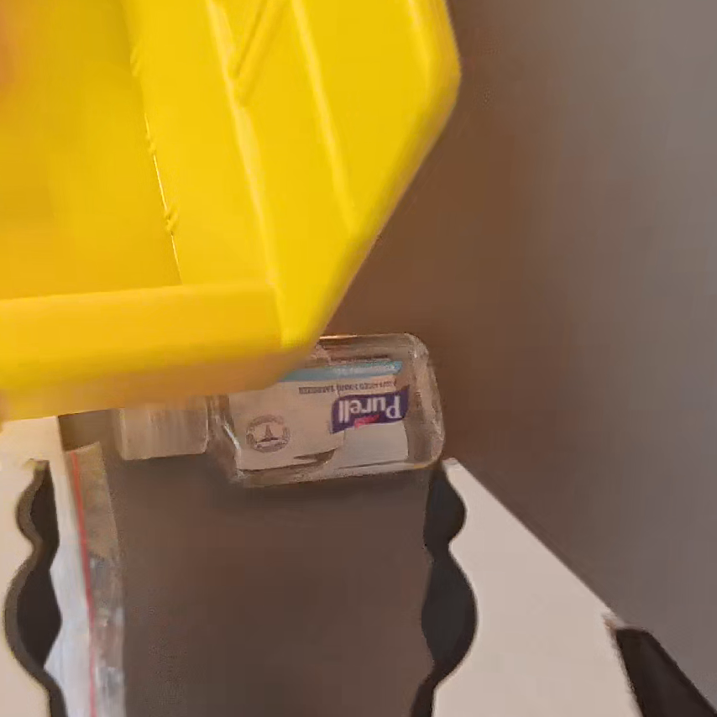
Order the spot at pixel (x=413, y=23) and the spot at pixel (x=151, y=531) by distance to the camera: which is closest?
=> When the spot at pixel (x=413, y=23) and the spot at pixel (x=151, y=531) are compared by distance to the camera, the closer is the spot at pixel (x=413, y=23).
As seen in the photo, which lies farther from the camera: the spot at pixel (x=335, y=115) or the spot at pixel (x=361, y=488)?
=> From the camera's viewpoint, the farther of the spot at pixel (x=335, y=115) and the spot at pixel (x=361, y=488) is the spot at pixel (x=361, y=488).
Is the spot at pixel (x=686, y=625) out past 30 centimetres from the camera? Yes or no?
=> No
